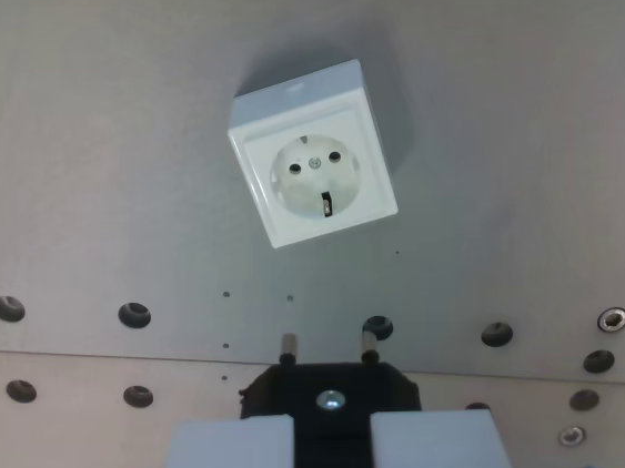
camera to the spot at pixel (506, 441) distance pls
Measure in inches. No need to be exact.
Around 17 inches

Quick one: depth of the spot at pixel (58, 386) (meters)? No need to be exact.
Around 0.41 meters

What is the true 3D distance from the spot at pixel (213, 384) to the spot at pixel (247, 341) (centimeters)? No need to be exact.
Around 4 centimeters

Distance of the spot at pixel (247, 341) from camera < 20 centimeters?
No

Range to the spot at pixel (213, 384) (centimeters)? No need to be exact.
Around 41 centimeters

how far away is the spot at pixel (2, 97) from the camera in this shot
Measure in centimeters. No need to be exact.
Around 33 centimeters

